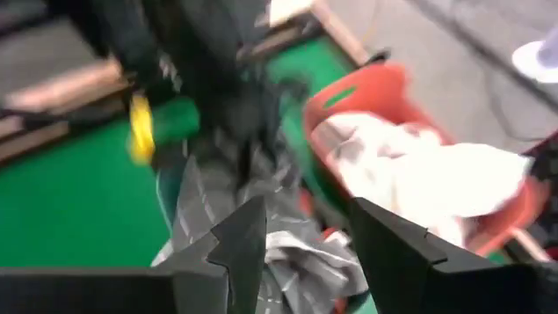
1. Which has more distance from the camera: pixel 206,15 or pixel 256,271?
Pixel 206,15.
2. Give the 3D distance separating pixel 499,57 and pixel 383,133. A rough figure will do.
73 in.
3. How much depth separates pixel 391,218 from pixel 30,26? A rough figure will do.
24 in.
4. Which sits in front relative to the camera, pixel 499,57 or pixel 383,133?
Pixel 383,133.
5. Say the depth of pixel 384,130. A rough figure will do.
16 in.
